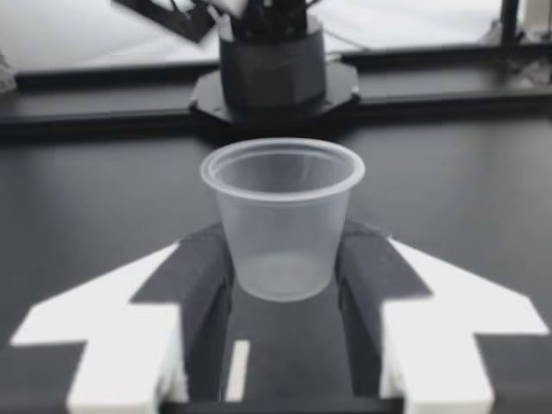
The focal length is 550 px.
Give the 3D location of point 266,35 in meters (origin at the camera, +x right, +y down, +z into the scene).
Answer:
(-0.028, -0.182, 0.595)

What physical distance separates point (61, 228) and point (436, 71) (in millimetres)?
494

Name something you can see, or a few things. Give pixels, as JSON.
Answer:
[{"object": "cup", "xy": [283, 208]}]

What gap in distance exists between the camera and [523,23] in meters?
0.766

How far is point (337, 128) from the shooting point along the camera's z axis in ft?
1.983

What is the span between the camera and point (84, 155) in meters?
0.597

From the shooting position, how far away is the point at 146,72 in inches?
30.31

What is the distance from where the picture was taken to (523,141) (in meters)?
0.544

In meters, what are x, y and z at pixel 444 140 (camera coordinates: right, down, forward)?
(0.154, -0.065, 0.560)

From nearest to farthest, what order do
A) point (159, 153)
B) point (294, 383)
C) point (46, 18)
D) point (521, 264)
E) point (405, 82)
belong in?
point (294, 383) < point (521, 264) < point (159, 153) < point (405, 82) < point (46, 18)

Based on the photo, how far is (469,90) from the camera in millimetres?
657

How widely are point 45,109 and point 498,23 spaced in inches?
24.02

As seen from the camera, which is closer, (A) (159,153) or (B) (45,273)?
(B) (45,273)

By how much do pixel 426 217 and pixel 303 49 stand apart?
0.244 metres

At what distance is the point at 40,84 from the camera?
793mm

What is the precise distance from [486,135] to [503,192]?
10.9 cm

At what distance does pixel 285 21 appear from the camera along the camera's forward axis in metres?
0.596

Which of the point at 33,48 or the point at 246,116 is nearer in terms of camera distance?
the point at 246,116
